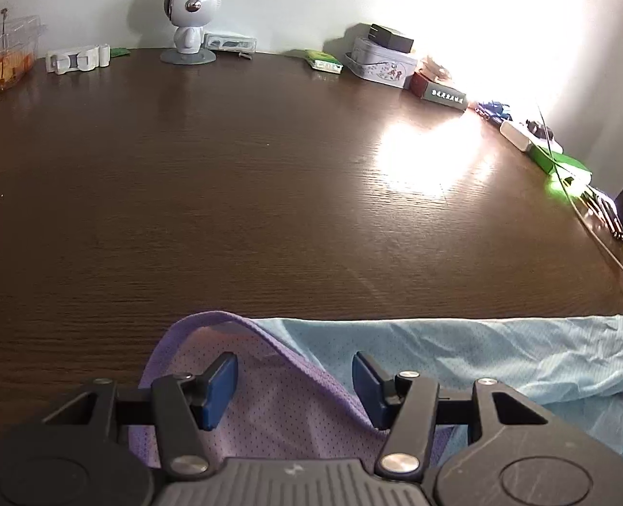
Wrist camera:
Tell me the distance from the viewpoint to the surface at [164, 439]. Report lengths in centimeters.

Somewhere near 6.3 cm.

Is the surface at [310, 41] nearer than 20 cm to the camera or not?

no

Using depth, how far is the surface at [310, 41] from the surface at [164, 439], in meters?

Approximately 0.657 m.

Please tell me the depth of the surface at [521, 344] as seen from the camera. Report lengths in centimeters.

I'd estimate 22.0 cm.

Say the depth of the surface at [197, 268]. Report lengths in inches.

I'd estimate 8.2 in.

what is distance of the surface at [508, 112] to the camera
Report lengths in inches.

I'd estimate 23.0 in.

